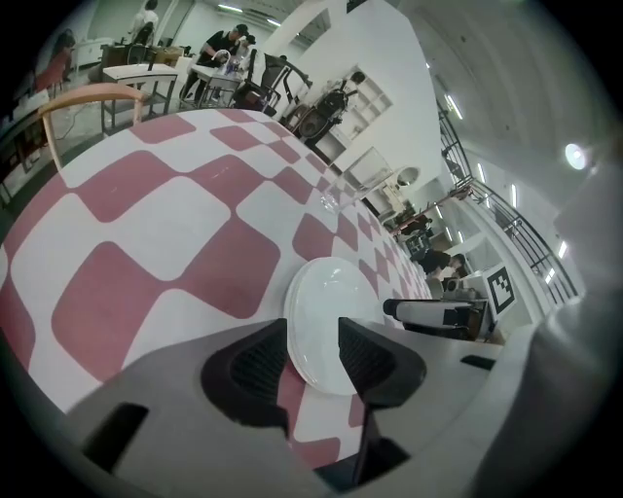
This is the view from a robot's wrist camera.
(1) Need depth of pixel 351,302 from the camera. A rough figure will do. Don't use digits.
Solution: Sixteen centimetres.
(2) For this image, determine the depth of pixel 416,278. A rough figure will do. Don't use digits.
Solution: Fifty-eight centimetres.
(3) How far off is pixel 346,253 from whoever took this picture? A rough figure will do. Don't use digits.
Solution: Twenty-five centimetres.
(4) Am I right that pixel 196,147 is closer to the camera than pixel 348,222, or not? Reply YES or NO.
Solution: YES.
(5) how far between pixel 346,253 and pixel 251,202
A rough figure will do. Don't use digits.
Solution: Seventeen centimetres.
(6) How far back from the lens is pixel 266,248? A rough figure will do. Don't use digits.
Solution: Fifteen centimetres.
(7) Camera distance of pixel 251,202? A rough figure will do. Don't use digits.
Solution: Sixteen centimetres.
